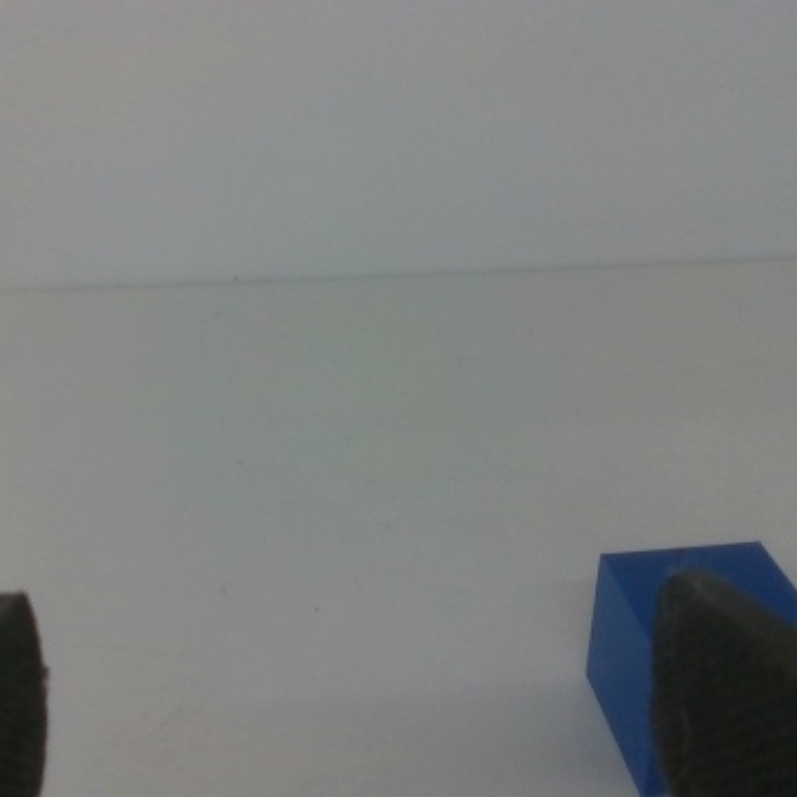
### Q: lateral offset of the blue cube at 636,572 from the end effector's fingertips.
Right: 90 mm

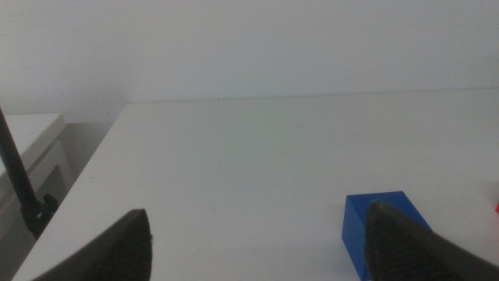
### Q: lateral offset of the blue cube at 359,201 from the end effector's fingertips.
Right: 91 mm

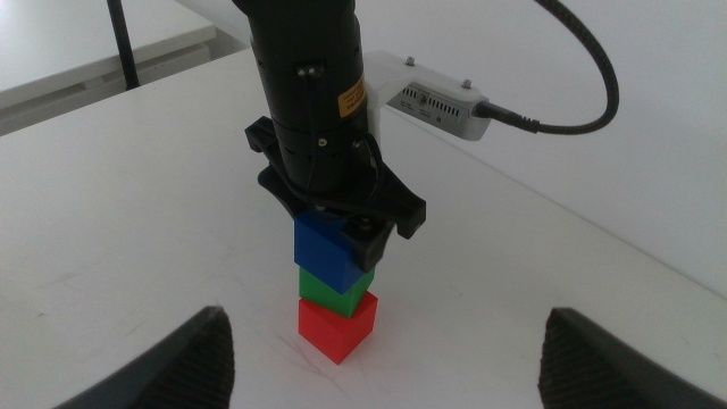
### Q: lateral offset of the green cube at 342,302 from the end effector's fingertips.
Left: 25 mm

